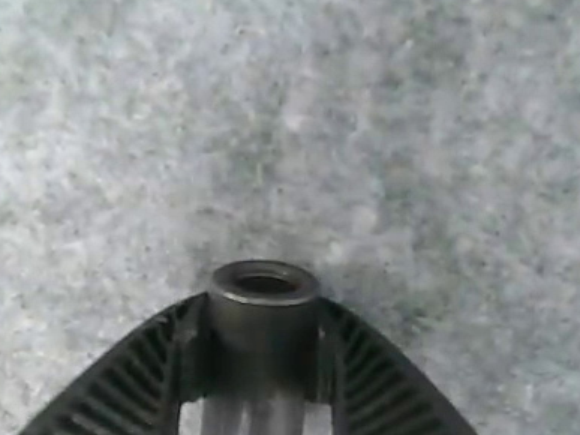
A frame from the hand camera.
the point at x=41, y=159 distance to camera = 12.2 centimetres
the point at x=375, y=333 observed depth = 11.0 centimetres
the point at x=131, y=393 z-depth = 9.7 centimetres
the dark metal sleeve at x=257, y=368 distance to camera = 10.8 centimetres
